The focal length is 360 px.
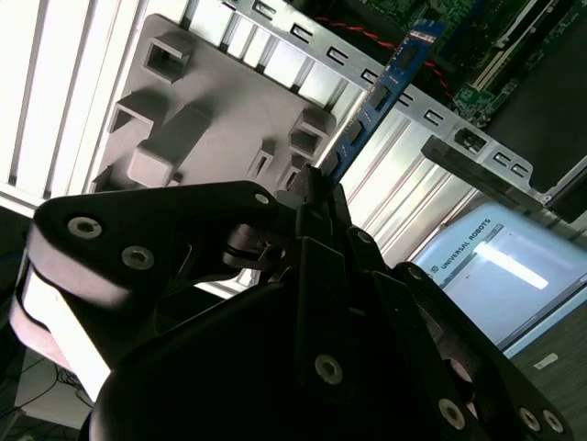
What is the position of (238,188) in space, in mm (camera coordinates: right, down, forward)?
(-17, -9, 113)

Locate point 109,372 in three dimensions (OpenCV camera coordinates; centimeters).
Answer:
(-3.3, 2.8, 6.5)

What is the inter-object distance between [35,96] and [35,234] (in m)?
0.394

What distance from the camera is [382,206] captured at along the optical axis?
0.435 meters

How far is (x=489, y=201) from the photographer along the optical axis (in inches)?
15.91

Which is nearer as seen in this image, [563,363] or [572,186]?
[572,186]

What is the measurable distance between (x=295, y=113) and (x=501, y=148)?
0.687ft

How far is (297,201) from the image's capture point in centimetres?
13.9

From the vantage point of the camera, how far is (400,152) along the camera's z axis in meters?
0.399

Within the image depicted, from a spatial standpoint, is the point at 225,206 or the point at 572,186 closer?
the point at 225,206

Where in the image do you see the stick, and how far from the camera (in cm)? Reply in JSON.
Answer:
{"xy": [385, 83], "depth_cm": 14.6}

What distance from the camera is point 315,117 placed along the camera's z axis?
36.4 cm

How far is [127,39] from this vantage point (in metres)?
0.343

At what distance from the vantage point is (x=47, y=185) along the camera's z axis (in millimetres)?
431

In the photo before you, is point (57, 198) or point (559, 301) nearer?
point (57, 198)

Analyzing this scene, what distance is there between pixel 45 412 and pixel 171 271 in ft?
7.705

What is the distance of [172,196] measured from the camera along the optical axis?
9.7 cm

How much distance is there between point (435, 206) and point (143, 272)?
414mm
